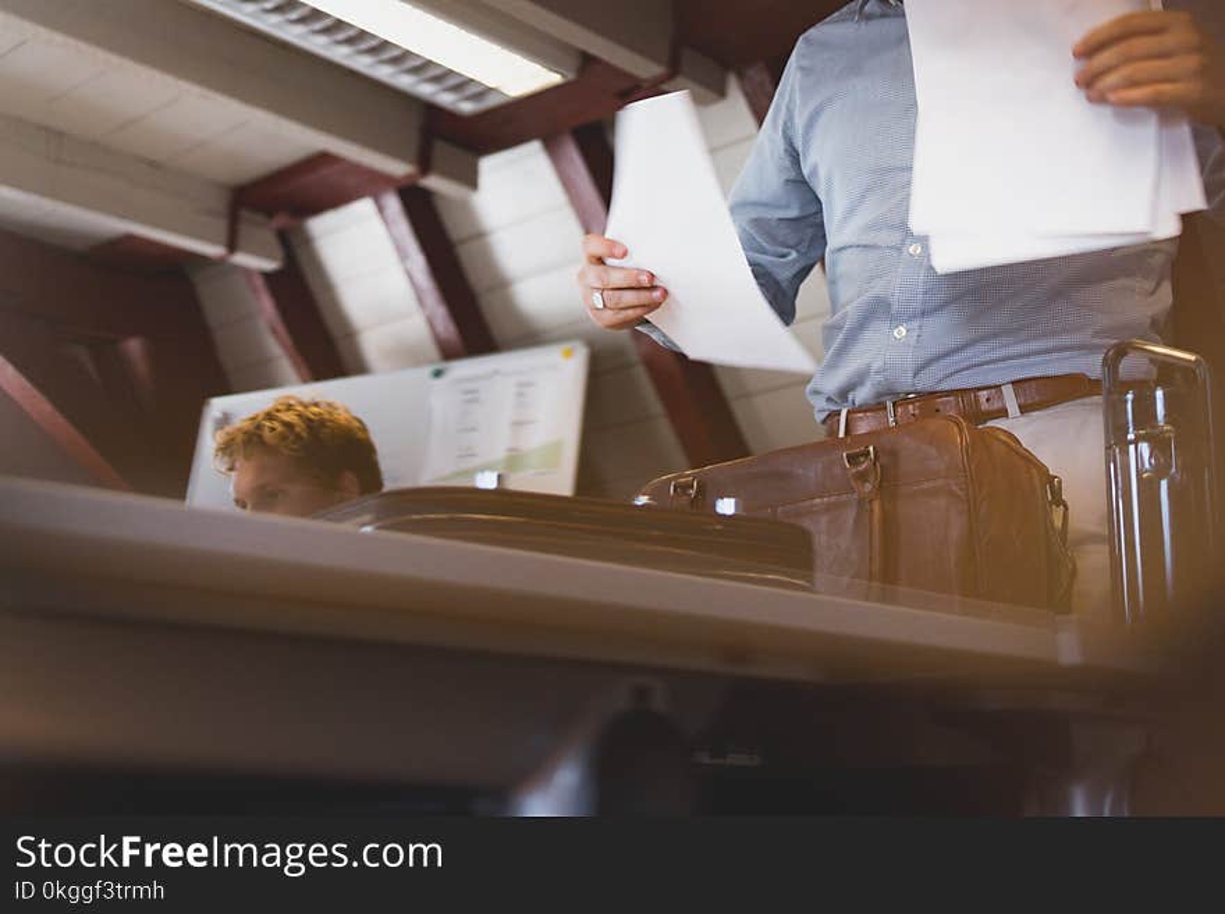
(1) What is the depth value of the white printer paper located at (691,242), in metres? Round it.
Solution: 1.90
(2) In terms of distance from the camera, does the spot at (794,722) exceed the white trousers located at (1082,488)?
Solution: No.
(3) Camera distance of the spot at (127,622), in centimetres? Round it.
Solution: 130
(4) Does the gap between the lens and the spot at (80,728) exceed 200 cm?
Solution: No.
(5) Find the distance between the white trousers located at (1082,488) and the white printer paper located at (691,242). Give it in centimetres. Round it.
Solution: 56
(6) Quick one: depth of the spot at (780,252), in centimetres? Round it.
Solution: 250
